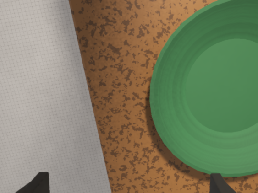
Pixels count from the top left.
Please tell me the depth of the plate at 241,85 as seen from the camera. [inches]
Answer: 9.0 in
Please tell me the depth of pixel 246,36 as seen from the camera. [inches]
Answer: 8.5 in
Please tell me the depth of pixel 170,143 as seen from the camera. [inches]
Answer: 8.7 in
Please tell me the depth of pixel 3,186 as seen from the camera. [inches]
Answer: 45.0 in
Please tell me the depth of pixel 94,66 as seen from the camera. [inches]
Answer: 8.9 in
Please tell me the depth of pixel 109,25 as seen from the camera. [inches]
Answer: 8.6 in
